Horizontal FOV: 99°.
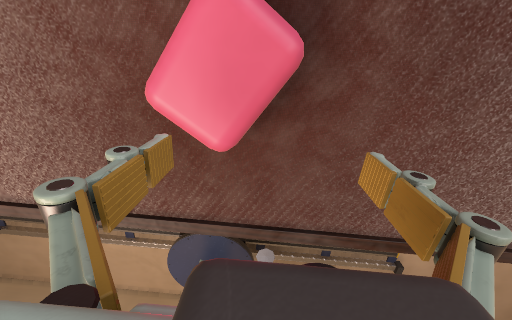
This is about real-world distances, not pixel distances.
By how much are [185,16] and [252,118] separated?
0.402 feet

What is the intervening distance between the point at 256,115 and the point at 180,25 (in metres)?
0.120

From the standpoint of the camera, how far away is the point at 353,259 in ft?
4.869

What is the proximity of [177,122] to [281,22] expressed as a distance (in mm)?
157

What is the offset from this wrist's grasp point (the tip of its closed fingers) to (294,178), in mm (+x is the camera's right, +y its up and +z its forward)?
(62, -36, 209)

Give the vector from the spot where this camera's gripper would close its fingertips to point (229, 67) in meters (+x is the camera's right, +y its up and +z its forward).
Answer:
(-0.038, 0.096, 0.024)

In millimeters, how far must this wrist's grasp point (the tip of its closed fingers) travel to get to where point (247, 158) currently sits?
199

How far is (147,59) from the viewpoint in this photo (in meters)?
0.341

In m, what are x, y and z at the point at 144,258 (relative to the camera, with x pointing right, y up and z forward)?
(-0.809, -0.715, 1.590)

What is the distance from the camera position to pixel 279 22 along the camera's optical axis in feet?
0.716

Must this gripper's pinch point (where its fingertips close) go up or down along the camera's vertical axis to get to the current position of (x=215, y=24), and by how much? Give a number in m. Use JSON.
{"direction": "up", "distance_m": 0.131}

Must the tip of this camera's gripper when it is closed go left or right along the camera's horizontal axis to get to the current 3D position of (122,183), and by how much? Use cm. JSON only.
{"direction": "left", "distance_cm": 9.2}

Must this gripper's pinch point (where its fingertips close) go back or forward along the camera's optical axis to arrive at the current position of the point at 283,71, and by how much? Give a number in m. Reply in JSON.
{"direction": "forward", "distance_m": 0.027}

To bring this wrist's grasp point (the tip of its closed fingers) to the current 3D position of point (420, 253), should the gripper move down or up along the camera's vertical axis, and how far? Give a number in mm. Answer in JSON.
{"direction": "down", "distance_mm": 55}

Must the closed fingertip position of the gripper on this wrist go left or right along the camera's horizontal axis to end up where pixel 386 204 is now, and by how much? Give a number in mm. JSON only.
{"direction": "right", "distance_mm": 92}

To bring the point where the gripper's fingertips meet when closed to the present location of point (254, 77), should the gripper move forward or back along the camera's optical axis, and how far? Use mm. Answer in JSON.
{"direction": "forward", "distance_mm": 27}

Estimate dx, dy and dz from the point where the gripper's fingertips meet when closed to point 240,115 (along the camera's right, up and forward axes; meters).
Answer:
(-0.028, 0.050, 0.046)

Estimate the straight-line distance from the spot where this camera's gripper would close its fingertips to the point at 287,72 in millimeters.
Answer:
101

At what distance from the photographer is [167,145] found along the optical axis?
0.626ft

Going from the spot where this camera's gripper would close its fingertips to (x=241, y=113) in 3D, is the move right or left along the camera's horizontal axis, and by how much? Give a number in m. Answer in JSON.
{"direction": "left", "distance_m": 0.027}
